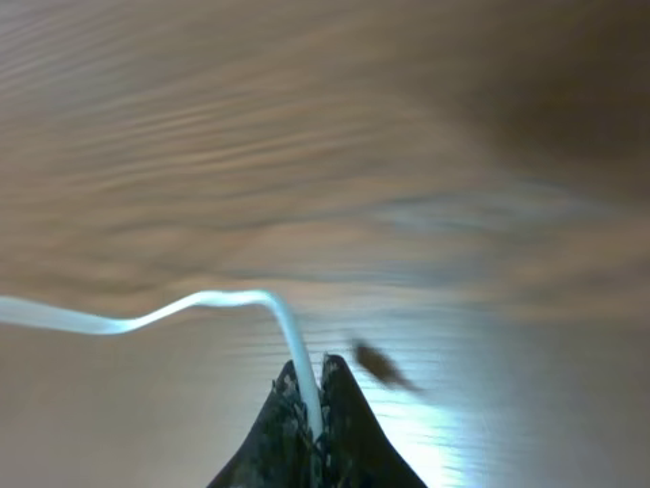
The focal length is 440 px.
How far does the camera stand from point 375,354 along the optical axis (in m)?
0.20

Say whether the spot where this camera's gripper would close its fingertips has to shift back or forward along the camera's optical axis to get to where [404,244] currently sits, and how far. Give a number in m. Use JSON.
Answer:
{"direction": "forward", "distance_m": 0.098}

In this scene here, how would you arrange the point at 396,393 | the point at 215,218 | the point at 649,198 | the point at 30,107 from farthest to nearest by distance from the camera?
the point at 30,107
the point at 215,218
the point at 396,393
the point at 649,198

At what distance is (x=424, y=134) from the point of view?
186mm

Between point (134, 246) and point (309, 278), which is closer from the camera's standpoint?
point (309, 278)

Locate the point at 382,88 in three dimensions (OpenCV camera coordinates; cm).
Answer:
(2.5, -6.7, 19.0)

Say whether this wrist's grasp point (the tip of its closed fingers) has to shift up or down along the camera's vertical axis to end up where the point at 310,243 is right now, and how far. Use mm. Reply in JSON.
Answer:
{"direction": "up", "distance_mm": 35}

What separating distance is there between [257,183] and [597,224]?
0.14 m

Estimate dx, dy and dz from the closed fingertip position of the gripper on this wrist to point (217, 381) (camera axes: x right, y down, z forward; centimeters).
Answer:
(-5.4, 4.0, 14.2)

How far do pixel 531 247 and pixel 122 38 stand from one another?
235 millimetres

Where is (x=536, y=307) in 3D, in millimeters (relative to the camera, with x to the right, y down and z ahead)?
(83, 25, 176)

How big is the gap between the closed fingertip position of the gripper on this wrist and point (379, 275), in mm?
109

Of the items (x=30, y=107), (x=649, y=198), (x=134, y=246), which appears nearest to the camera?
(x=649, y=198)

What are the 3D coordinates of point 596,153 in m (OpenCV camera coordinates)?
(0.099, -0.033, 0.164)

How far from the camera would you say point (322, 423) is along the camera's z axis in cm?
7.1

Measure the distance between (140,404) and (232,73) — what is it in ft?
0.65

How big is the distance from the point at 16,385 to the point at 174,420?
0.14 meters

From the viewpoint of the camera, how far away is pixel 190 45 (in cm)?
22.3

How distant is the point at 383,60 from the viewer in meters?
0.19

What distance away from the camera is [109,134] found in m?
0.25

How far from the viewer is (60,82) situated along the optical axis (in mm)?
259

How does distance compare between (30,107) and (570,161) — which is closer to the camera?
(570,161)

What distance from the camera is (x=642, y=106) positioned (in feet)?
0.52

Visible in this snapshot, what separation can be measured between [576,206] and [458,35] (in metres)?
0.08

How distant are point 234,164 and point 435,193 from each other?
0.326 feet

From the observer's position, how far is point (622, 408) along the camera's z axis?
169mm
